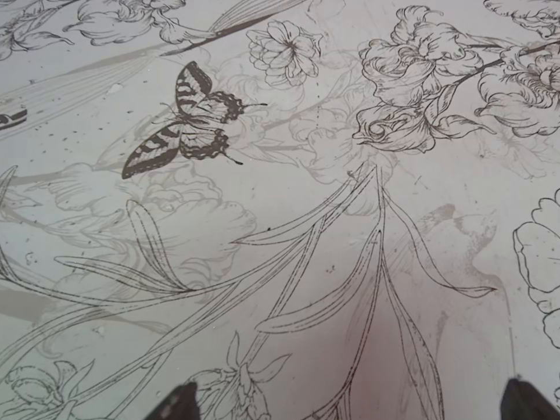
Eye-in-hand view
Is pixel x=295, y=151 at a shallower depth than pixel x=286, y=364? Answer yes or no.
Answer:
no
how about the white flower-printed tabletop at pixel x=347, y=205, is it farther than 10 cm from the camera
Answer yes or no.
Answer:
yes
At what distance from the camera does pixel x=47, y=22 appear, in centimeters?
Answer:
30.9 cm
